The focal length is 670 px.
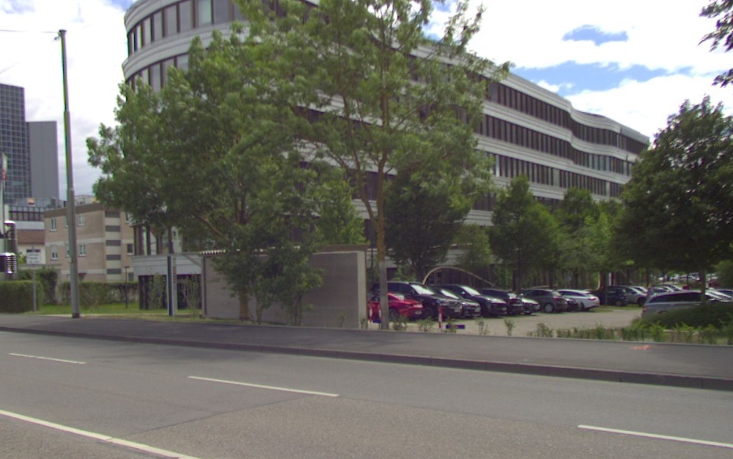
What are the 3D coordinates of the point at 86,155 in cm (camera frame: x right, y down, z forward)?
(-939, -242, 2165)

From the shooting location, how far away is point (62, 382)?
385 inches

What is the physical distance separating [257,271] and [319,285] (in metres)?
1.87

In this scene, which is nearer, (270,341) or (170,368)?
(170,368)

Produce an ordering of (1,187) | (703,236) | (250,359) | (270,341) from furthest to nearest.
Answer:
1. (1,187)
2. (703,236)
3. (270,341)
4. (250,359)

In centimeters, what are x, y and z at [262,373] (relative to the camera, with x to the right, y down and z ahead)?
(-171, 230, 1073)

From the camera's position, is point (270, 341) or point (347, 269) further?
point (347, 269)

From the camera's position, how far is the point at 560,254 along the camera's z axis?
55847 millimetres

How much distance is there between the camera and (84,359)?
42.5 ft

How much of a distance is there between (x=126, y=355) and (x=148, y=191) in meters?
7.76

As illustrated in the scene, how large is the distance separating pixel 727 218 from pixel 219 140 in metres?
18.9

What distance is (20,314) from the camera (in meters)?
27.1

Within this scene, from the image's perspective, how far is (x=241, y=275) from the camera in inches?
772

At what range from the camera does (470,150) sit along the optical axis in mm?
17102

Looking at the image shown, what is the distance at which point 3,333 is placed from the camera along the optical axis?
66.6ft

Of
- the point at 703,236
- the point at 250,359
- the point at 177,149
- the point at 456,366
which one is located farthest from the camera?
the point at 703,236

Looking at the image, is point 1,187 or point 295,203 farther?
point 1,187

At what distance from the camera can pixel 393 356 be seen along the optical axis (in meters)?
11.9

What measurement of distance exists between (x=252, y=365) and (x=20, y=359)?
17.1 ft

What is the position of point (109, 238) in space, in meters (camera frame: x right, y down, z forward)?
(-24.63, 0.76, 61.86)

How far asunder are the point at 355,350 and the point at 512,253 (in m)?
40.1

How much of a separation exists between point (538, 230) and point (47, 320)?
3627 cm

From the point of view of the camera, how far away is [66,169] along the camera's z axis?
23022 millimetres
